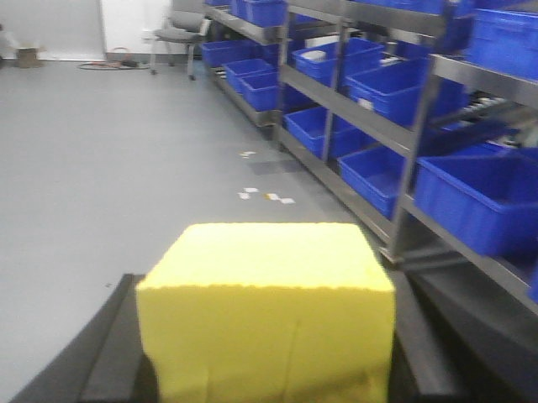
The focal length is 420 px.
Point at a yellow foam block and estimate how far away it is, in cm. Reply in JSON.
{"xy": [265, 285], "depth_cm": 7.9}
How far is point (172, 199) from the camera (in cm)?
210.7
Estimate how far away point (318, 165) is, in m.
2.319
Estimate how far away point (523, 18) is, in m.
1.130
